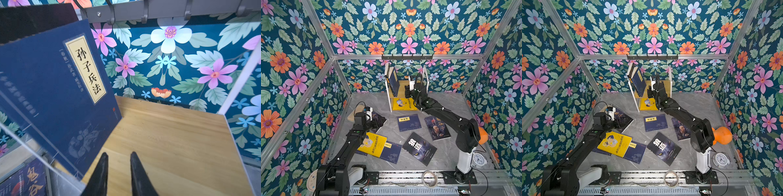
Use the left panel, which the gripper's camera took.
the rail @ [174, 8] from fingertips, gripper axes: right: 10.7 cm, then up: 13.0 cm, then forward: 18.6 cm
